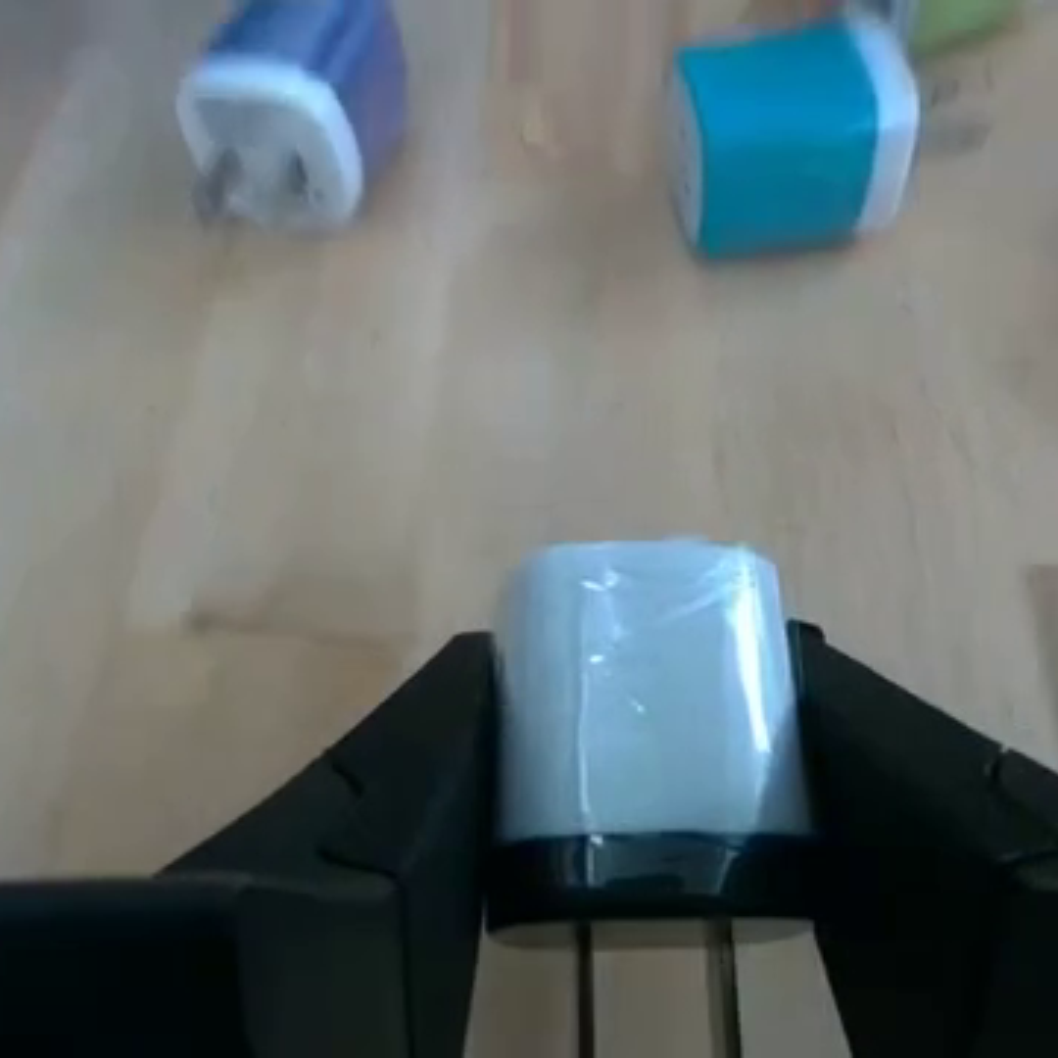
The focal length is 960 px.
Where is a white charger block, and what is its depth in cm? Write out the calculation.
Location: (642, 642)
Edges: (500, 694), (794, 686)
Apparent size = √((794 - 500)² + (694 - 686)²) = 294 px
Real size ≈ 2.8 cm
Distance = focal length × real size / apparent size = 960 × 2.8 / 294 = 9.1 cm
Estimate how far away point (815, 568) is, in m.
0.141
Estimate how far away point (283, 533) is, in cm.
14.8
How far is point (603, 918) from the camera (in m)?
0.079
